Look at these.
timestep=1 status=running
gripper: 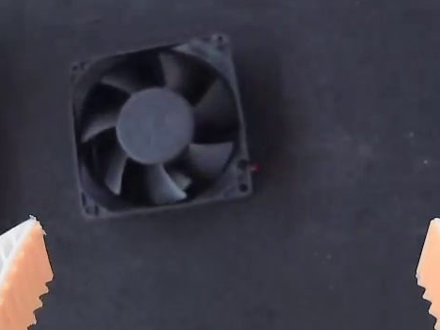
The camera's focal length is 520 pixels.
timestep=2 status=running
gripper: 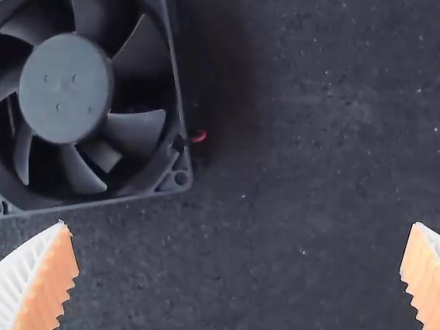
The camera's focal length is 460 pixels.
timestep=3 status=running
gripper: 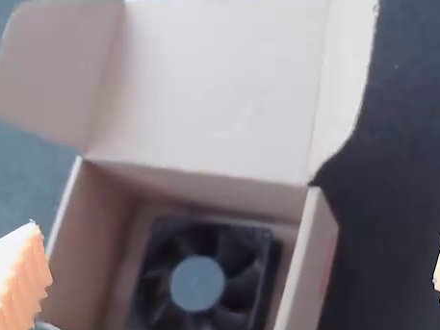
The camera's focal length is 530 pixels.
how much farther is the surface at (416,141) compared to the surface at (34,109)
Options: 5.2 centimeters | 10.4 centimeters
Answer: 5.2 centimeters
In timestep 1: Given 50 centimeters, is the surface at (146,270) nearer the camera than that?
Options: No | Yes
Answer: Yes
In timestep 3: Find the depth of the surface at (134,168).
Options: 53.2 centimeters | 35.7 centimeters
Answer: 35.7 centimeters
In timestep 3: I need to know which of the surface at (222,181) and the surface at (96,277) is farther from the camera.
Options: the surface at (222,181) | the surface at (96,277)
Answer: the surface at (96,277)
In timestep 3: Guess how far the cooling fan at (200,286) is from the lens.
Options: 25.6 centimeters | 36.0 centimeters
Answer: 36.0 centimeters
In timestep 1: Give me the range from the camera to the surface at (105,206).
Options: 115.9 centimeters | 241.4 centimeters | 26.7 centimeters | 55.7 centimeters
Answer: 26.7 centimeters
